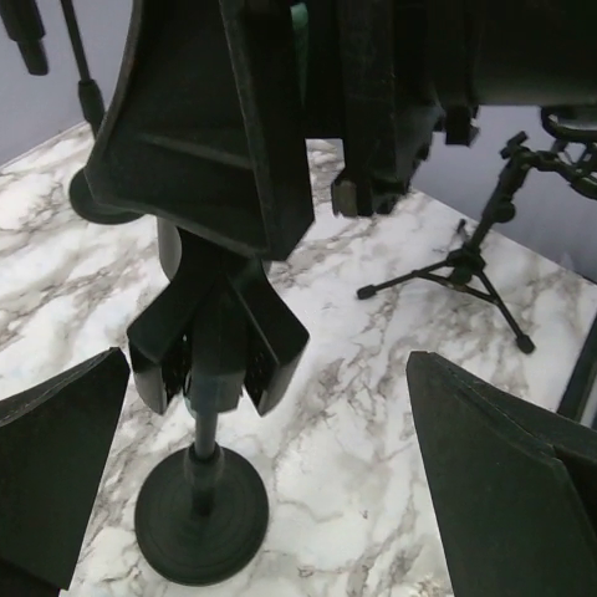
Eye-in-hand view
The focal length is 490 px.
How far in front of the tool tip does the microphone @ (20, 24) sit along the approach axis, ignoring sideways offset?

Approx. 36.2 centimetres.

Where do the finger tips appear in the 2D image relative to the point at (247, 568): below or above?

The finger tips appear above the point at (247, 568) in the 2D image.

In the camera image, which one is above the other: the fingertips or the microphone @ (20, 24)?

In the camera image, the microphone @ (20, 24) is above the fingertips.

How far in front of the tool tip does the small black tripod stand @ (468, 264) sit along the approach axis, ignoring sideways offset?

Approx. 28.6 centimetres.

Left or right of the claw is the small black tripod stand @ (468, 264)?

Easy: right.

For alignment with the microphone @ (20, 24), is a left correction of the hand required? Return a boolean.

true

